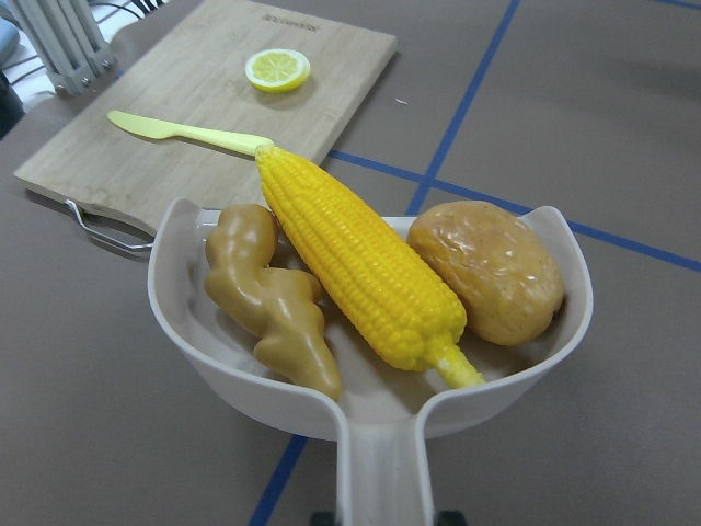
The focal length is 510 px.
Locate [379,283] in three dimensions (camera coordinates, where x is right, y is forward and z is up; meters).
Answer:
(0.013, 0.232, -0.008)

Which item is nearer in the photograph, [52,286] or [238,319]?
[238,319]

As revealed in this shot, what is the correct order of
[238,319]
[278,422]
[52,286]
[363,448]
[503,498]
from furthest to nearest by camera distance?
[52,286], [503,498], [238,319], [278,422], [363,448]

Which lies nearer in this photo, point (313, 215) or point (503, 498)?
point (313, 215)

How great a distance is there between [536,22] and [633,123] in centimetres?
18.7

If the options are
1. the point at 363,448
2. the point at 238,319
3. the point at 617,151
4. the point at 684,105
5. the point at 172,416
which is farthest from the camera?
the point at 684,105

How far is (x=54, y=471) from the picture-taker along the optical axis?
32.3cm

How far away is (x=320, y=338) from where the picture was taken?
229 mm

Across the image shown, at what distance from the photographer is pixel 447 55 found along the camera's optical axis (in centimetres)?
56.0

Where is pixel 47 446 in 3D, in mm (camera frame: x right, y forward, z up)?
(-199, 332, -118)

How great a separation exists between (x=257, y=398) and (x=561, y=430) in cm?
22.4

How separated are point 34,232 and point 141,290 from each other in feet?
0.399

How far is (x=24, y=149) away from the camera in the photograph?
1.603 feet

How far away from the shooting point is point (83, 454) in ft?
1.079

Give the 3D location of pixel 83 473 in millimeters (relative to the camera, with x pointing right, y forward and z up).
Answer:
(-169, 322, -132)

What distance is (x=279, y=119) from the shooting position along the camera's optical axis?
480mm

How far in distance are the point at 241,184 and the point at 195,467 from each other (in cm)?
22.7

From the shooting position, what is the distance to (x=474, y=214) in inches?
9.98

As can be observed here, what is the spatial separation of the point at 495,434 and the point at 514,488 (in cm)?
3.3

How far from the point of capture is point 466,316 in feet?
0.777

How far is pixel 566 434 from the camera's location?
1.076 ft

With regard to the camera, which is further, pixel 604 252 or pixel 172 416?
pixel 604 252

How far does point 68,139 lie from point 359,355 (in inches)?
15.19
